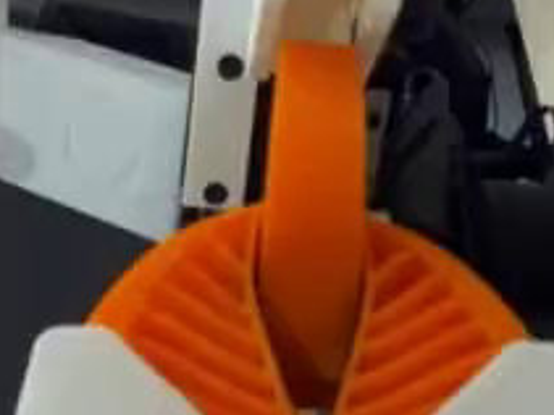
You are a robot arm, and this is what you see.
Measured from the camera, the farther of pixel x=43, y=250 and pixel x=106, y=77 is pixel x=43, y=250.
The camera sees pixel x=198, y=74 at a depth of 11.2 inches.
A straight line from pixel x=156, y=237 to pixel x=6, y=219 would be 120.1 inches long.
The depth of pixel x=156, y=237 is 12.8 inches.
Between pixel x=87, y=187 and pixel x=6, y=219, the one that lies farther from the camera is pixel x=6, y=219.
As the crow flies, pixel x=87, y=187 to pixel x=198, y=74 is 2.9 inches.
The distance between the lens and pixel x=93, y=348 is 6.1 inches.
